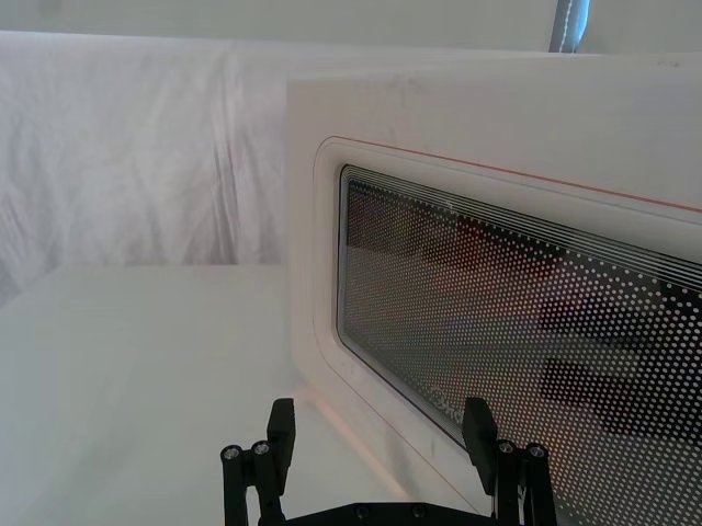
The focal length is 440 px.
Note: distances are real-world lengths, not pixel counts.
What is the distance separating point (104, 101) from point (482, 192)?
618mm

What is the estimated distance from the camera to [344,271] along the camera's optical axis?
28.7 cm

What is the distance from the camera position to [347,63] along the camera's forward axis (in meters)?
0.614

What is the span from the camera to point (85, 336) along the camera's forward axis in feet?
1.478

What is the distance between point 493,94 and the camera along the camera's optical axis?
0.168 meters

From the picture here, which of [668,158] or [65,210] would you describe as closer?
[668,158]

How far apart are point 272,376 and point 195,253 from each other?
35.9cm

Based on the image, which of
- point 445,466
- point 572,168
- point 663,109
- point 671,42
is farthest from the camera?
point 671,42

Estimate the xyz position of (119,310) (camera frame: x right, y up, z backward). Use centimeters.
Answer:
(-27.4, -5.4, -50.3)

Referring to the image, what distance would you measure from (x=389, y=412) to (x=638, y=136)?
7.84 inches

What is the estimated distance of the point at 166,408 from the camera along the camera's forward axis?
1.166 ft

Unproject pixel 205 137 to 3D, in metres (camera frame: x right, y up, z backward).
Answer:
(-0.217, 0.185, -0.633)

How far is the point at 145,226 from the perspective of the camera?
664 millimetres

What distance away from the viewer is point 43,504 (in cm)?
27.3

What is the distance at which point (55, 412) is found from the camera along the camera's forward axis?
0.347m

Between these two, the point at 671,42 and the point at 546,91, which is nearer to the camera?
the point at 546,91

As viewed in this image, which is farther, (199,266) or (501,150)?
(199,266)

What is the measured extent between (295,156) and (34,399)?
0.302 metres

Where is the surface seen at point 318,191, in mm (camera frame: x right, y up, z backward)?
(-23, 48, -285)

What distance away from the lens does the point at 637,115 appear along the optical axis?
4.81 inches

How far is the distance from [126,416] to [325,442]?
162 millimetres

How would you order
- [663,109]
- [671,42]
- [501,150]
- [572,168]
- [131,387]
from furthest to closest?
[671,42] > [131,387] > [501,150] > [572,168] > [663,109]

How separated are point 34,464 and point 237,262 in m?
0.422
